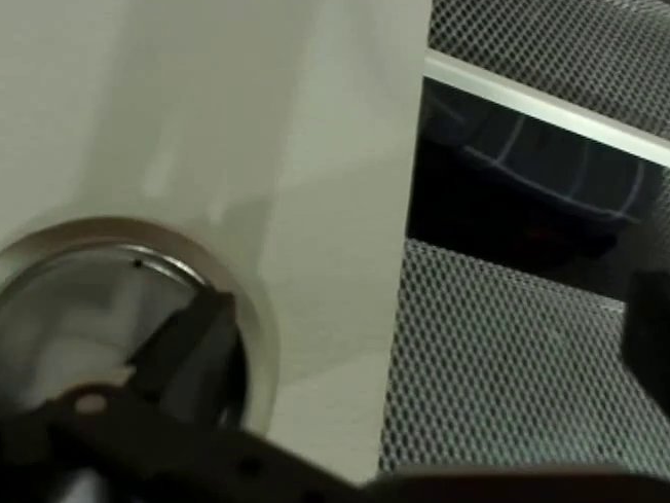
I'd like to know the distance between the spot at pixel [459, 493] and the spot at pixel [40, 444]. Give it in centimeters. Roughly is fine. roughly 6 cm
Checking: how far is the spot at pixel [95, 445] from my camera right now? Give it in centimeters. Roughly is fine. roughly 11 cm
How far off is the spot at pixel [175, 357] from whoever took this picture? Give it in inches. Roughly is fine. roughly 5 in
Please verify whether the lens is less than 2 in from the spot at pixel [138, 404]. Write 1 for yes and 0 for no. 0
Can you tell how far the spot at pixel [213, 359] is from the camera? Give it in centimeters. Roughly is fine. roughly 14 cm
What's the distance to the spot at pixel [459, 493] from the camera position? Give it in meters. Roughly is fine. roughly 0.09 m
